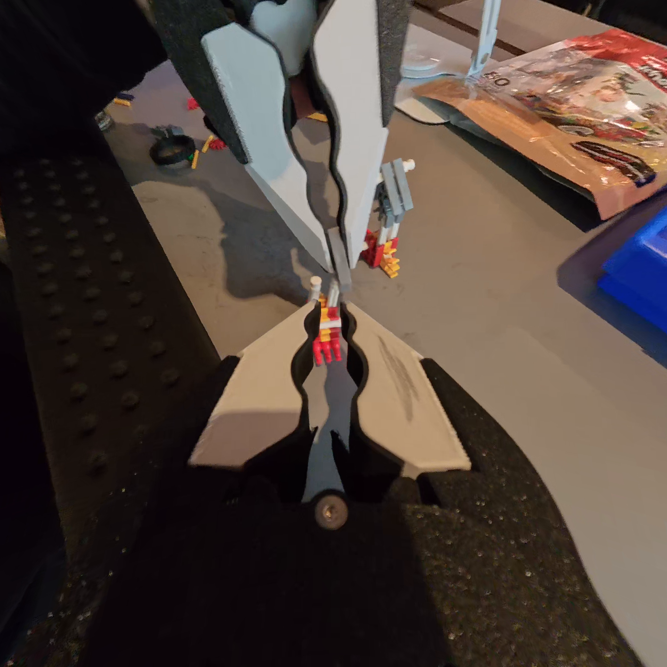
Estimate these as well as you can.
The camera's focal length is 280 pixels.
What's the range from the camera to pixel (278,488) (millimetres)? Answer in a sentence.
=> In camera coordinates, pixel (278,488) has a depth of 152 mm.
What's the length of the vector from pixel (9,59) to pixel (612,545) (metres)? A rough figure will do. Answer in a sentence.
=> A straight line from pixel (9,59) to pixel (612,545) would be 0.46 m long.
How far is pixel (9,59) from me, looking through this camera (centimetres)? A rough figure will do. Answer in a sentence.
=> The estimated depth of pixel (9,59) from the camera is 19 cm.
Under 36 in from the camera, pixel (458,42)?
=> Yes
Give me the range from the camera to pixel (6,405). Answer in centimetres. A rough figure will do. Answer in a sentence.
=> The camera is separated from pixel (6,405) by 19 cm.
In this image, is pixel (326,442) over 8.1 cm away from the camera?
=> Yes
